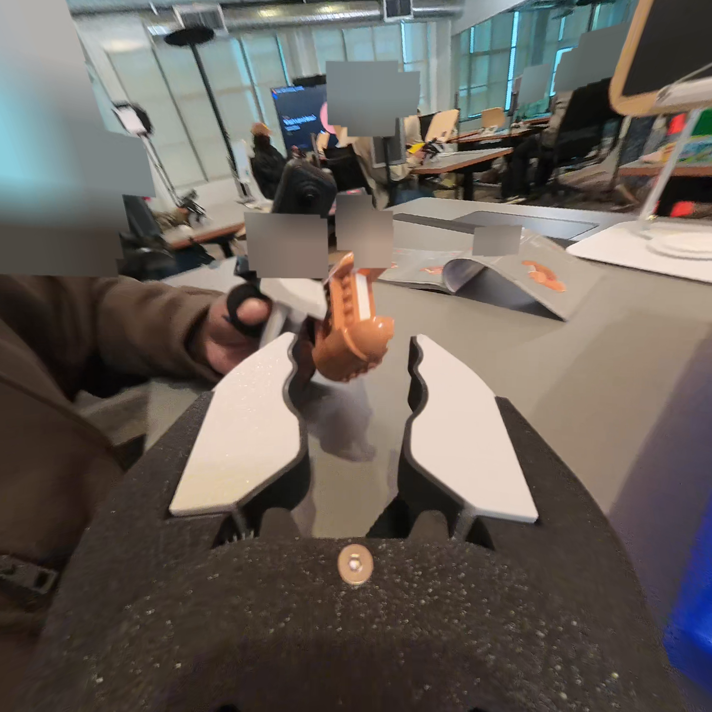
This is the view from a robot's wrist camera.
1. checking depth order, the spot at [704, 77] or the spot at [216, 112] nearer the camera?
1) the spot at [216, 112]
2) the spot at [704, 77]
2) the spot at [704, 77]
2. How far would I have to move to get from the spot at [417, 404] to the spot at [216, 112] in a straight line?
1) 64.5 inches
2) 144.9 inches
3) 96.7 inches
2) 144.9 inches
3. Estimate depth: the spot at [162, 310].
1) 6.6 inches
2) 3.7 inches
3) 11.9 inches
3) 11.9 inches
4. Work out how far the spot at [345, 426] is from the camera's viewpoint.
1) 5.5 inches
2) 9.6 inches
2) 9.6 inches
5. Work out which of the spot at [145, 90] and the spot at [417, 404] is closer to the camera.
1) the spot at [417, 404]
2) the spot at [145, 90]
1) the spot at [417, 404]
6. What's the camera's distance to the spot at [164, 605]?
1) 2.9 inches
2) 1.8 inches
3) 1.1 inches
2) 1.8 inches
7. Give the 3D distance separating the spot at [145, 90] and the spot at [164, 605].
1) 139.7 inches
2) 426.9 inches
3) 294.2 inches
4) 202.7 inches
3) 294.2 inches
